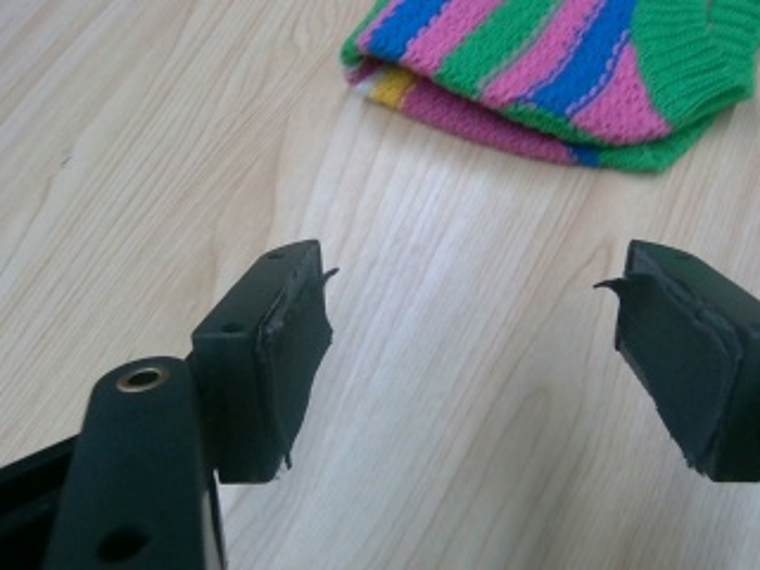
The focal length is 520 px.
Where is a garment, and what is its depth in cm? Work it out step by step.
Position in the image: (575, 81)
Edge pixels: (357, 85), (751, 85)
Apparent size = 751 - 357 = 394 px
Actual size ≈ 13.6 cm
Distance from the camera = focal length * actual size / apparent size = 520 * 13.6 / 394 = 17.9 cm
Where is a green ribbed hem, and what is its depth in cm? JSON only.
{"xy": [697, 43], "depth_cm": 16.8}
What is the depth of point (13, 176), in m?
0.230
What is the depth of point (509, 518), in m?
0.136
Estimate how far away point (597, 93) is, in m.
0.166
